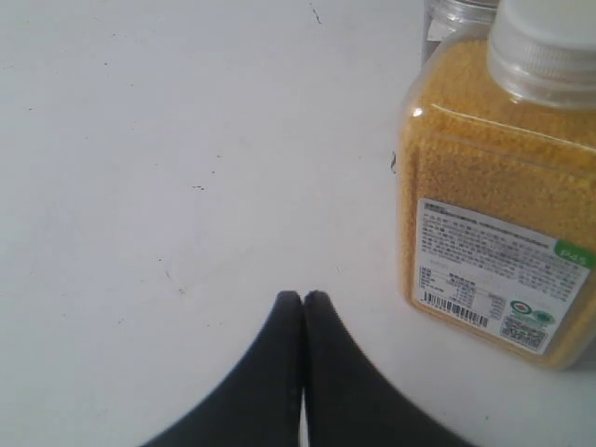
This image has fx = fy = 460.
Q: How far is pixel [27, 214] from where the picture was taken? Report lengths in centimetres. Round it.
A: About 33 cm from the camera.
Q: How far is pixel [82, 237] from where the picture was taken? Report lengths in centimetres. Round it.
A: About 31 cm from the camera.
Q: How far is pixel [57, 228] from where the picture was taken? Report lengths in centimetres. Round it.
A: About 32 cm from the camera.
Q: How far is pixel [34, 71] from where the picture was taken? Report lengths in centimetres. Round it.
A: About 47 cm from the camera.
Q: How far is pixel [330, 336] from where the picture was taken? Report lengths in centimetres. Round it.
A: About 9 cm from the camera.
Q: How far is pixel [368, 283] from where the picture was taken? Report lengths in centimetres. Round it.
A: About 25 cm from the camera.
